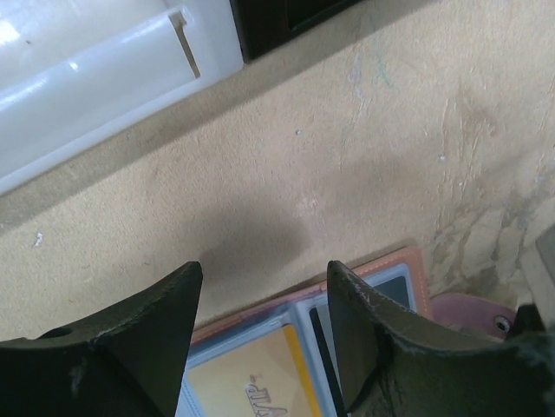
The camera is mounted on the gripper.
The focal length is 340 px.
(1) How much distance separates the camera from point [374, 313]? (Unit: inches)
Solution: 3.4 in
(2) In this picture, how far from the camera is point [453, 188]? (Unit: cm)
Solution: 18.1 cm
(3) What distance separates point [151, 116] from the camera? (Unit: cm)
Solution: 13.4 cm
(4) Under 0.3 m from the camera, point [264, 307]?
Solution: yes
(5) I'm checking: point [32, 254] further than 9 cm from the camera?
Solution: yes
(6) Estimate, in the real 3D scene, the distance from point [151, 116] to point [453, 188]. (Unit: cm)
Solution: 15.4 cm
